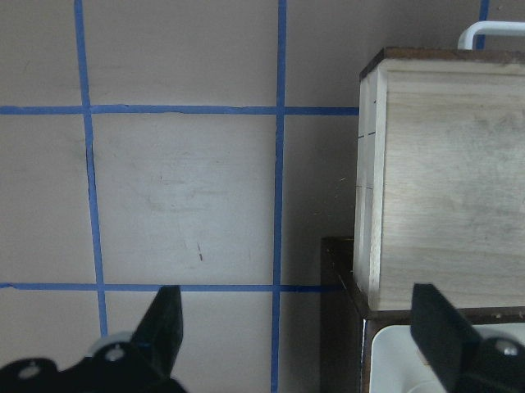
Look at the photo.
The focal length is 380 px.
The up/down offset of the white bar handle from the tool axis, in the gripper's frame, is 14.6 centimeters up.
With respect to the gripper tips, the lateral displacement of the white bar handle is 18.0 centimeters right.
